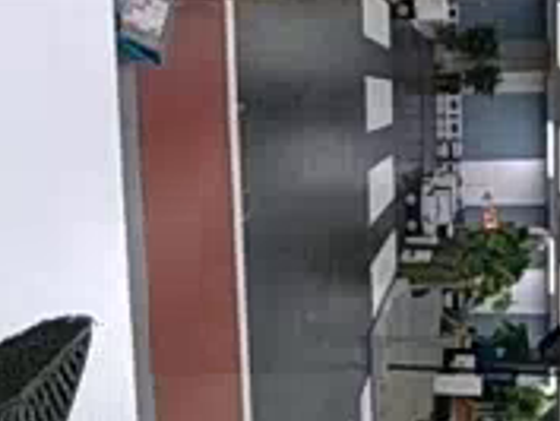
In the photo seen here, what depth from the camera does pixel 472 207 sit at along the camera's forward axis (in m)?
10.561

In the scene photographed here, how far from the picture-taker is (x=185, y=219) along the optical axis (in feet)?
8.958

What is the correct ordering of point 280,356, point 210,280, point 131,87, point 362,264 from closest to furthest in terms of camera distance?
point 131,87 < point 210,280 < point 280,356 < point 362,264

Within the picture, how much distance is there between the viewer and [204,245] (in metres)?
2.920

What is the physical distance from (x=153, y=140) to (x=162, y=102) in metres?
0.157

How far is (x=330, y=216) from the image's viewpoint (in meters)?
5.222

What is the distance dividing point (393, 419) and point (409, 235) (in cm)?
268.4

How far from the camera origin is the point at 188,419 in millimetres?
2800

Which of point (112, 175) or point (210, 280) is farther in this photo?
point (210, 280)

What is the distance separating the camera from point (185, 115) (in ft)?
8.852

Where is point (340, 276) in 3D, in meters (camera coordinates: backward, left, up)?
(-5.458, -0.486, -0.516)

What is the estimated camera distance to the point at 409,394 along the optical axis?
9048 millimetres

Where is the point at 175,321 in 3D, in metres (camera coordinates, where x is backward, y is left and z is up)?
(-2.674, 0.379, -0.407)

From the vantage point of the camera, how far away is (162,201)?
2.545 meters

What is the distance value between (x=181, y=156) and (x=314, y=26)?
2356mm

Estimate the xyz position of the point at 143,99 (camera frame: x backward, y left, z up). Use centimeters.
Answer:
(-237.8, 45.6, 38.0)

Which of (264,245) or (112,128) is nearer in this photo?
(112,128)

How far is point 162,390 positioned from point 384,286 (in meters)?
5.366

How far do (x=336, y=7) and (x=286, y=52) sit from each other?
1.583 meters

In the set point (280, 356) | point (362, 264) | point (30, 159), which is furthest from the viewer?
point (362, 264)

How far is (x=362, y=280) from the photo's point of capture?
21.251ft

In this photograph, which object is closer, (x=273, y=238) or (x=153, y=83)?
(x=153, y=83)

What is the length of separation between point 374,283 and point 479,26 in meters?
5.145
